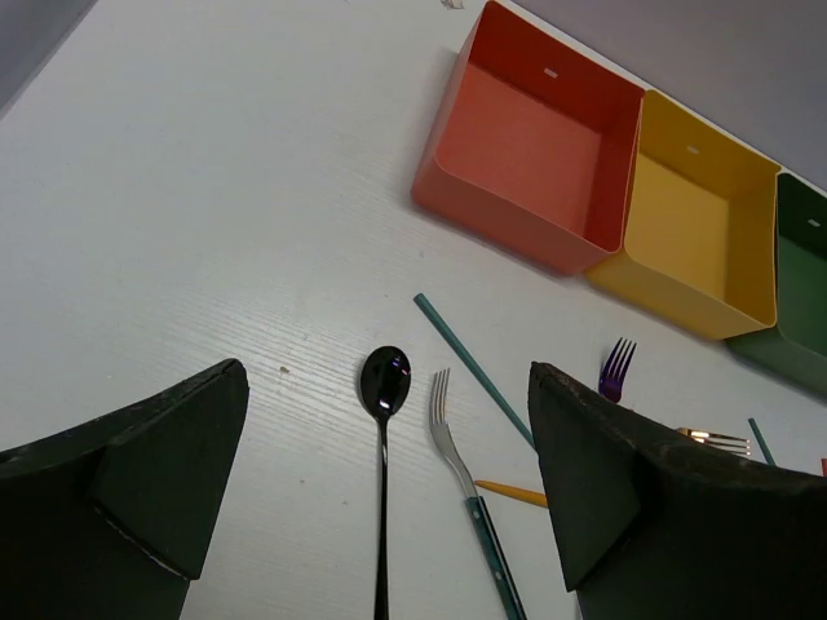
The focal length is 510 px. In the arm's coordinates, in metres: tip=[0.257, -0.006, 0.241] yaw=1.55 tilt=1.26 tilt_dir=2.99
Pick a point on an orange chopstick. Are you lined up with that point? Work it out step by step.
Orange chopstick: at (514, 491)
Going straight down, the gripper lands at: (277, 445)
Error right in the picture ≈ 0.187 m
Error up in the picture ≈ -0.029 m
Picture right, in the arm's axes = (cos(yaw), sin(yaw)) = (cos(1.55), sin(1.55)) = (0.021, 1.000)
Picture up, in the arm's axes = (-sin(yaw), cos(yaw)) = (-1.000, 0.021)
Move = error right · picture right + error up · picture up = 0.187 · (0.021, 1.000) + (-0.029) · (-1.000, 0.021) = (0.033, 0.186) m
New position = tip + move = (0.257, -0.006) + (0.033, 0.186) = (0.290, 0.180) m
Distance to move = √(0.033² + 0.186²) = 0.189 m
Lined up (within 0.02 m)? 0.189 ≥ 0.02, so no
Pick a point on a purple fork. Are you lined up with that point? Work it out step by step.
Purple fork: at (615, 367)
Going straight down, the gripper lands at: (277, 445)
Error right in the picture ≈ 0.299 m
Error up in the picture ≈ 0.080 m
Picture right, in the arm's axes = (cos(yaw), sin(yaw)) = (cos(1.55), sin(1.55)) = (0.021, 1.000)
Picture up, in the arm's axes = (-sin(yaw), cos(yaw)) = (-1.000, 0.021)
Move = error right · picture right + error up · picture up = 0.299 · (0.021, 1.000) + 0.080 · (-1.000, 0.021) = (-0.074, 0.301) m
New position = tip + move = (0.257, -0.006) + (-0.074, 0.301) = (0.183, 0.295) m
Distance to move = √((-0.074)² + 0.301²) = 0.310 m
Lined up (within 0.02 m)? 0.310 ≥ 0.02, so no
